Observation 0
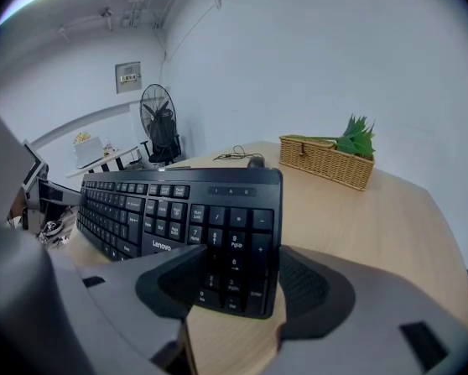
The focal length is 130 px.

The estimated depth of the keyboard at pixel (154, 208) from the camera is 4.3 inches.
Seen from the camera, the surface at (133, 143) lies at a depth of 75.8 inches.
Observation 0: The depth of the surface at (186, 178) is 4.3 inches.
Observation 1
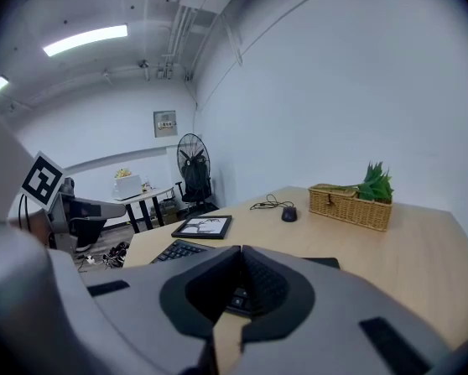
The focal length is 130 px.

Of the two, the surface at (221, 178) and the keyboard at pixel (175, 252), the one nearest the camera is the keyboard at pixel (175, 252).
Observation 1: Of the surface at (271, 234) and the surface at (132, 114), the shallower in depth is the surface at (271, 234).
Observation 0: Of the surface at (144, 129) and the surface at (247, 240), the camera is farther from the surface at (144, 129).
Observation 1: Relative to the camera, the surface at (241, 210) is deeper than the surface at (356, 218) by 11.7 inches.
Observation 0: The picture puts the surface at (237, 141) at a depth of 40.9 inches.
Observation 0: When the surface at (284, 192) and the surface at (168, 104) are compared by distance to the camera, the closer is the surface at (284, 192).
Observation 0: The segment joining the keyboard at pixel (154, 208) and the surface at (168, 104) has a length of 56.5 inches.
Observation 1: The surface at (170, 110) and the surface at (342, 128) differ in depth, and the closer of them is the surface at (342, 128).
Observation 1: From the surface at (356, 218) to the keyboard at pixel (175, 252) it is 22.2 inches.
